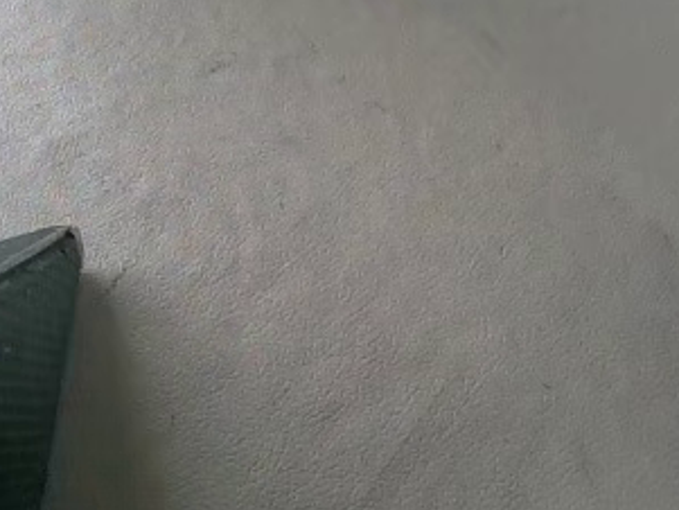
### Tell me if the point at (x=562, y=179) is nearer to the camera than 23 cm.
yep

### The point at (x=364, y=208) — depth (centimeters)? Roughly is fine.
~11 cm

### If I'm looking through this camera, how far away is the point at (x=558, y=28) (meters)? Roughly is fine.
~0.13 m

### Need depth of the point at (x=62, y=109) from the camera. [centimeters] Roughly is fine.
~12 cm

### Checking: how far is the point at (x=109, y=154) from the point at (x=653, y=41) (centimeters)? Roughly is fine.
~8 cm

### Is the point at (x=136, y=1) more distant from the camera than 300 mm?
nope

